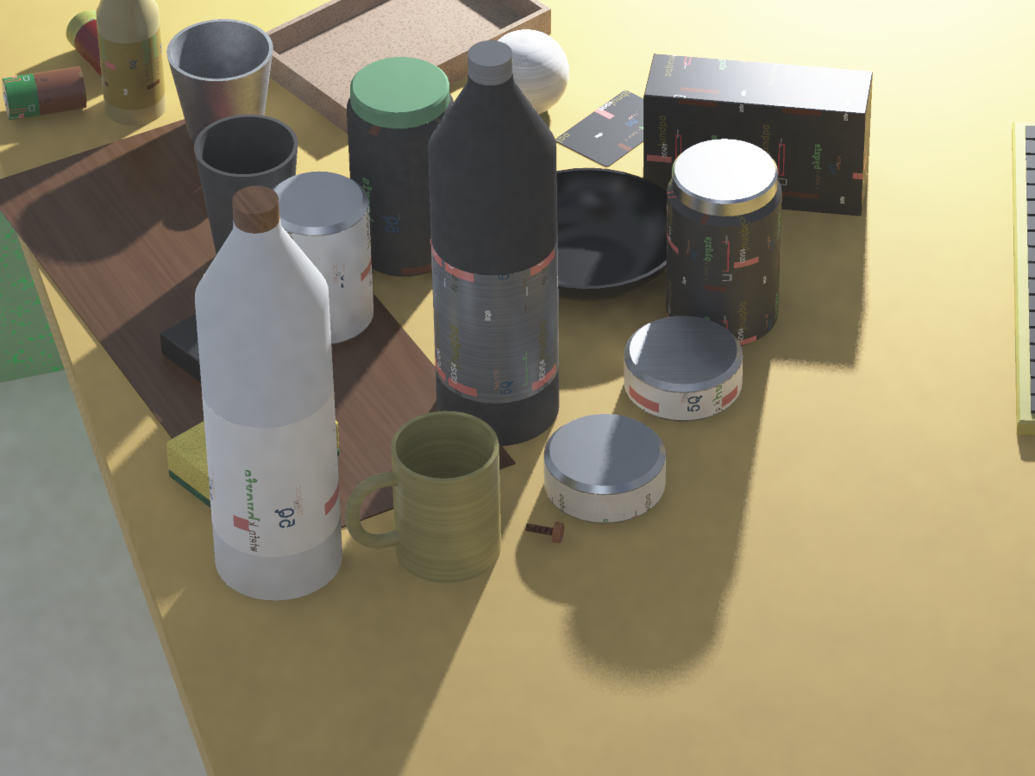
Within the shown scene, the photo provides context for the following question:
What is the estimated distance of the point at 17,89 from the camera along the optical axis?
344.0 centimetres

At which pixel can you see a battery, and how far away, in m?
(44, 92), 3.442 m

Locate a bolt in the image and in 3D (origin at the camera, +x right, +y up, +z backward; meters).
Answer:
[548,530], at (0.022, -0.099, -3.071)

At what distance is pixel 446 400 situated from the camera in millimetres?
3149

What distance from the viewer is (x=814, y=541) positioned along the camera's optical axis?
10.078 ft

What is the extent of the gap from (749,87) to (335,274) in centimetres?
35.8

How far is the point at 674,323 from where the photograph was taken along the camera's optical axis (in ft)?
10.501

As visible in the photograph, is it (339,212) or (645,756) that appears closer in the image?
(645,756)

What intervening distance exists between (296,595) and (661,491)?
26.9 cm

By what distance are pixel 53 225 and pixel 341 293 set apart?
0.894ft

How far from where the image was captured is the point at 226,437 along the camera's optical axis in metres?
2.948

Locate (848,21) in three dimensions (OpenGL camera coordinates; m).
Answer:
(0.264, 0.293, -3.546)

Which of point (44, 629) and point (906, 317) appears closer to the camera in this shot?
point (906, 317)

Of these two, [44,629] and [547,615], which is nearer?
[547,615]

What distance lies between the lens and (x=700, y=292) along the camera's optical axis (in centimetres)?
319.7

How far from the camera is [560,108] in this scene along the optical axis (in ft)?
11.358

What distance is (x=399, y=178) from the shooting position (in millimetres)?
3236

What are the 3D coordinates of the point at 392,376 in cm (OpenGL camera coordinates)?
(-9.1, 0.8, -321.2)

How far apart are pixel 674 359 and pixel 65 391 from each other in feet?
3.721
